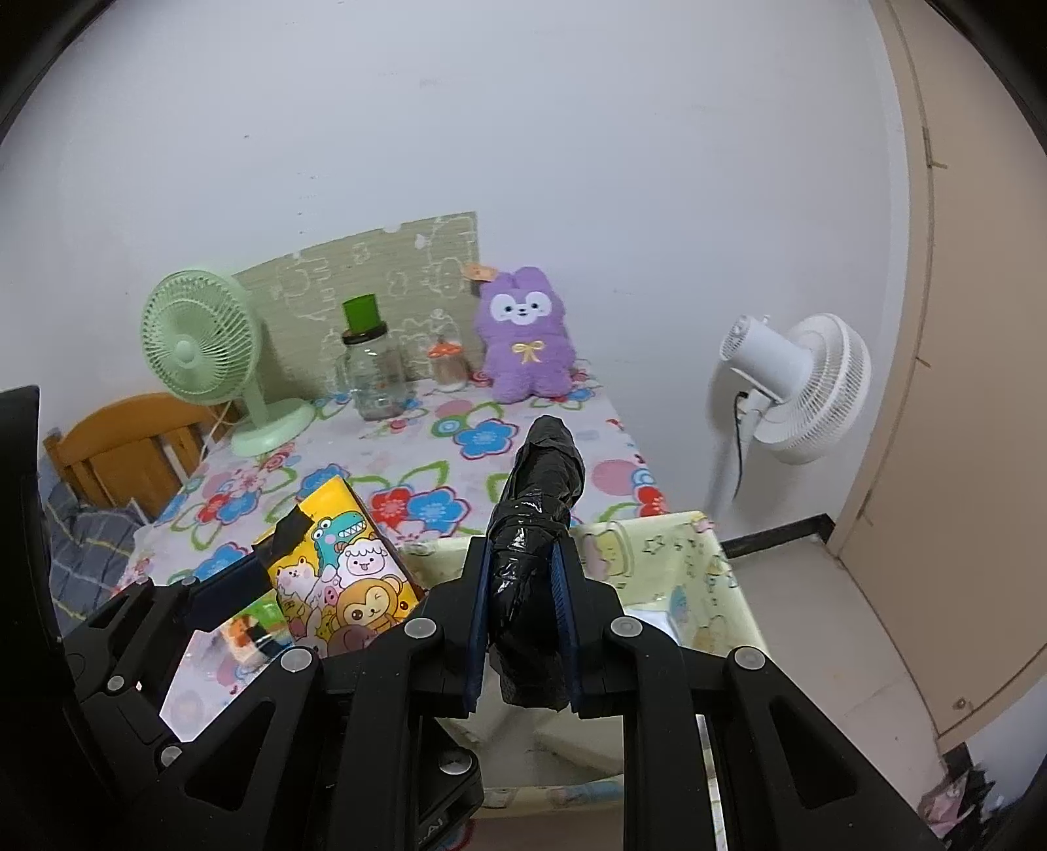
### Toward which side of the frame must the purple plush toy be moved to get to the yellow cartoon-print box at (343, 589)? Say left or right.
left

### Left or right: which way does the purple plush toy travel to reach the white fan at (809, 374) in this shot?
right

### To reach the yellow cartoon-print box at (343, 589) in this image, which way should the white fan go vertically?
down

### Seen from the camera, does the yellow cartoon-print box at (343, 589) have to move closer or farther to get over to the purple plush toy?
farther

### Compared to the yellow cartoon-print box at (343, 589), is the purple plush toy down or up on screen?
up

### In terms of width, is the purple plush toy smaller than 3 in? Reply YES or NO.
NO

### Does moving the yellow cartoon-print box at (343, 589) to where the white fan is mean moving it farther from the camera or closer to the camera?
farther

